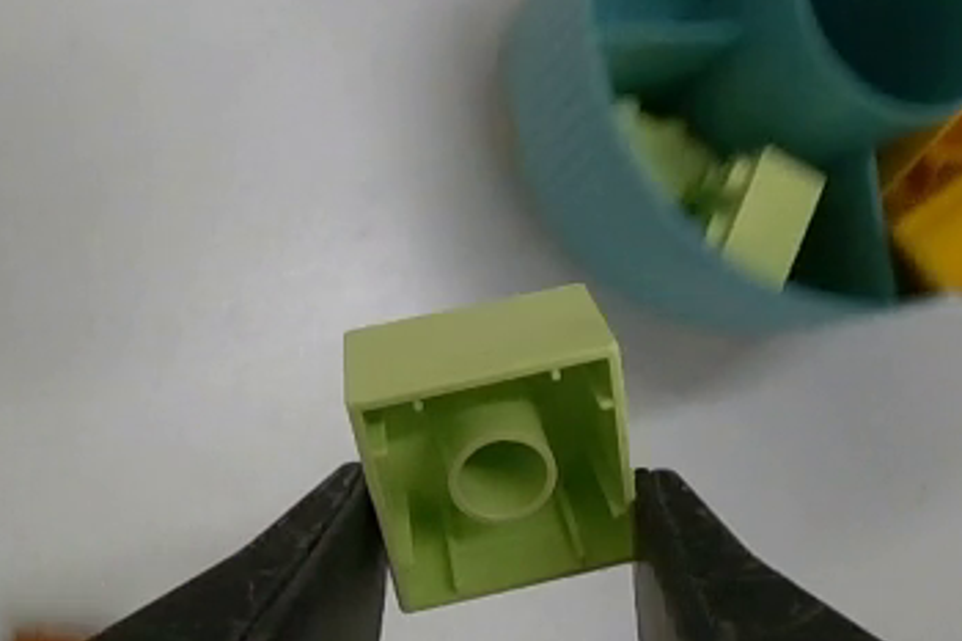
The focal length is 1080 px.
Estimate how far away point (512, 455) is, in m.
0.137
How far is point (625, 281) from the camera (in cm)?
32.0
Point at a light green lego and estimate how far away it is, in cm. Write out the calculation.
Pixel: (490, 411)
Opposite edges: (466, 308), (529, 584)
Apparent span = √((529 − 466)² + (584 − 308)²) = 283 px
Real span ≈ 3.7 cm
Distance = focal length × real span / apparent span = 1080 × 3.7 / 283 = 14.1 cm
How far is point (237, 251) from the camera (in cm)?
31.6
